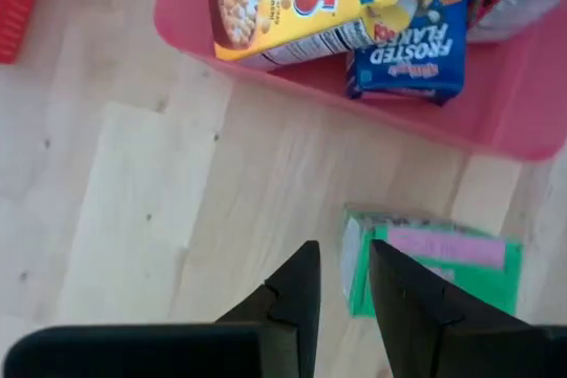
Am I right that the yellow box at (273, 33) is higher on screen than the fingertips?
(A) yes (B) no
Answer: A
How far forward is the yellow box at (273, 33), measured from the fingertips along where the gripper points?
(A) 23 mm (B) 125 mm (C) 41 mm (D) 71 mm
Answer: B
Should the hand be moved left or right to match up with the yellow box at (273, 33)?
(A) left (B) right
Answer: A
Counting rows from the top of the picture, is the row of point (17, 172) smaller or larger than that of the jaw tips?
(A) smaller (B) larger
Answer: A
